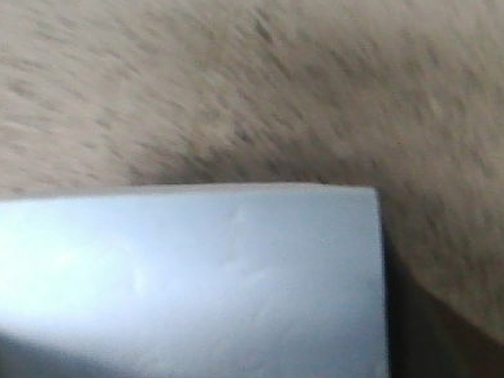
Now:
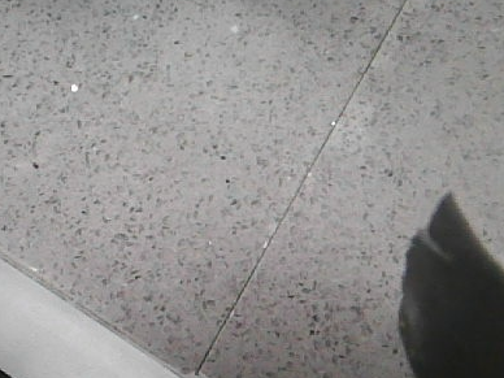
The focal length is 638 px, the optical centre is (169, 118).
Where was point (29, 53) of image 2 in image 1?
out of view
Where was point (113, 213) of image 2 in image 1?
out of view
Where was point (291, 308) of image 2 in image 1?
out of view
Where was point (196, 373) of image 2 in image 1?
out of view
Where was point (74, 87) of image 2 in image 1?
out of view
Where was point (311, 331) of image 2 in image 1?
out of view
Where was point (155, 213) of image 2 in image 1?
out of view
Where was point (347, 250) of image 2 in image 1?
out of view
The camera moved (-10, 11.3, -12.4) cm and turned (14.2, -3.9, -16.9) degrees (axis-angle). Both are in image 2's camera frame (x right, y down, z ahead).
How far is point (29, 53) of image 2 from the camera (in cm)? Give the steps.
In image 1: out of view, so can't triangulate
Estimated depth ≈ 29.6 cm
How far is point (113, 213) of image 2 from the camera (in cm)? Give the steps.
In image 1: out of view, so can't triangulate
Estimated depth ≈ 26.9 cm
